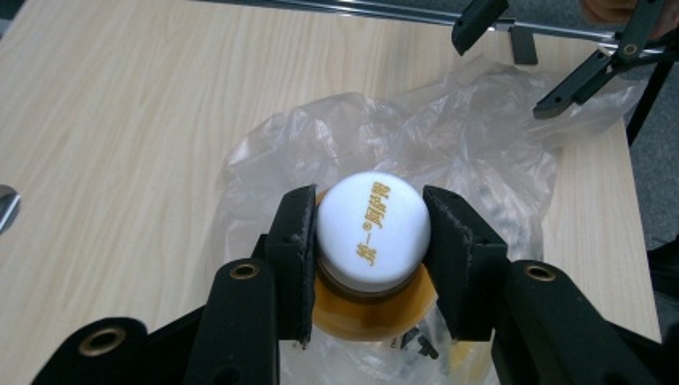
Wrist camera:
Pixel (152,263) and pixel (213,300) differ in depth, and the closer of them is pixel (213,300).
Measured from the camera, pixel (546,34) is 36.3 cm away.
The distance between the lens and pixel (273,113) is 31.0 cm.
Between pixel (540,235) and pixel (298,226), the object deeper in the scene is pixel (540,235).
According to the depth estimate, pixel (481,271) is 7.3 cm from the camera.
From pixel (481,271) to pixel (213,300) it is 5.4 cm.
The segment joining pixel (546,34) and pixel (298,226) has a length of 40.3 cm.
